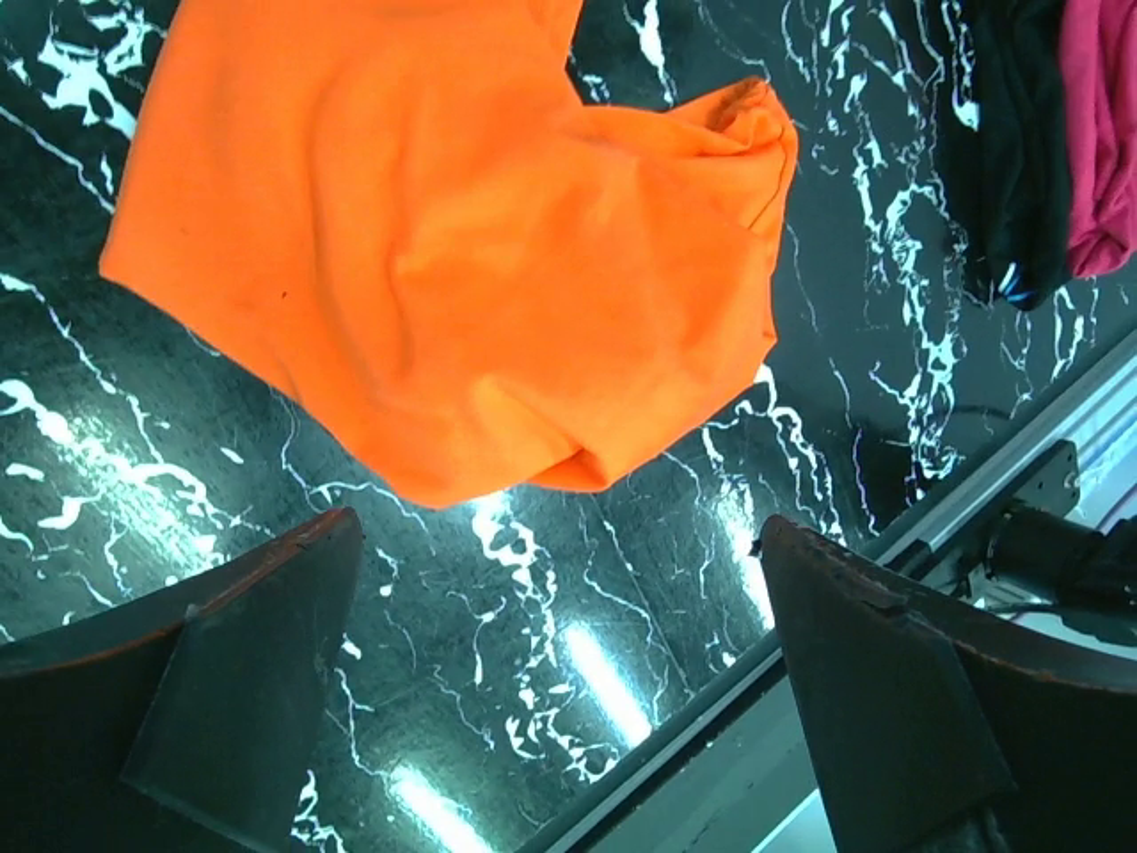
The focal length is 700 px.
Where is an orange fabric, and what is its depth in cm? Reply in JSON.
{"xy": [503, 279], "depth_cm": 27.2}
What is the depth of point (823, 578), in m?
0.113
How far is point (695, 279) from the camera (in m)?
0.300
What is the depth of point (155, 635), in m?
0.079
